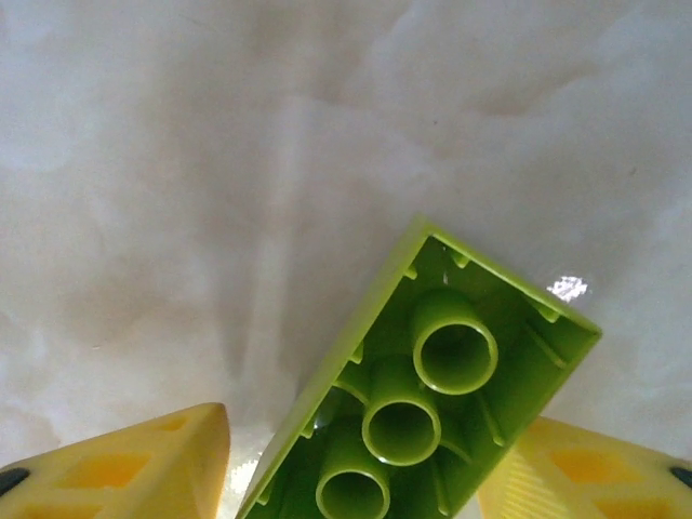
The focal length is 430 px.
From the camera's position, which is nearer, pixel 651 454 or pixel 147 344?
pixel 651 454

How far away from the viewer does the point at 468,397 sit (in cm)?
8.4

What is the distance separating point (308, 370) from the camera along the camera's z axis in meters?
0.093

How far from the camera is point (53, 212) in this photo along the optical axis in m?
0.089

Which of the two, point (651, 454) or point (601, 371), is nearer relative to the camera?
point (651, 454)

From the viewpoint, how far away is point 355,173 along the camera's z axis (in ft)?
0.271

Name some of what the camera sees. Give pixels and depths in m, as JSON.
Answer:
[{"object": "lime green lego", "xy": [454, 357], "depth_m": 0.078}]

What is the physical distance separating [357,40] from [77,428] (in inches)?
4.19

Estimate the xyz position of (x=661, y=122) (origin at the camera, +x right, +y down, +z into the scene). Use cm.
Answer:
(5.7, -2.6, 7.7)

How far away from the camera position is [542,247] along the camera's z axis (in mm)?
83

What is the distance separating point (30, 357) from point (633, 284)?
0.131 m

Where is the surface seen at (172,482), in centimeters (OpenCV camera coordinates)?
(-2.7, 3.4, 6.5)

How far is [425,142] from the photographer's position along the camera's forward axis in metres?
0.080

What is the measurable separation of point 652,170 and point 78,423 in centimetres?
13.5

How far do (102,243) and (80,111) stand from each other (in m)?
0.027

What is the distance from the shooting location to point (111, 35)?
0.080 m

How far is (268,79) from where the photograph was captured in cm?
8.0
